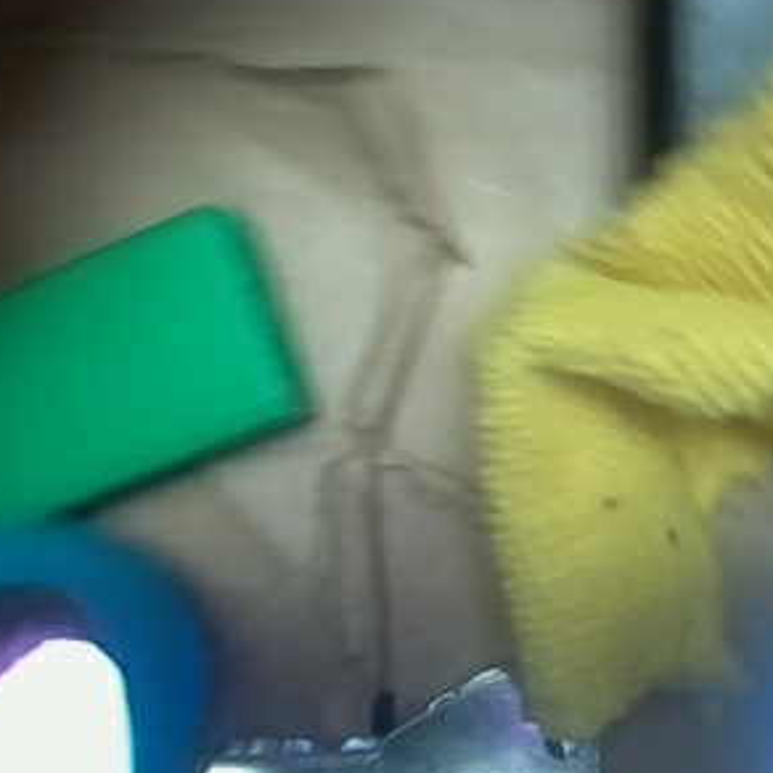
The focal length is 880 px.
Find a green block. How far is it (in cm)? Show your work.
Location: (117, 369)
Opposite edges: (16, 290), (94, 495)
Apparent span = sqrt((94 - 16)**2 + (495 - 290)**2) = 219 px
Actual span ~ 3.0 cm
Distance = focal length * actual span / apparent span = 880 * 3.0 / 219 = 12.1 cm
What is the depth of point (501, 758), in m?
0.114
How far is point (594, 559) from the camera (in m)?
0.104
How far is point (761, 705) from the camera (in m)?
0.114
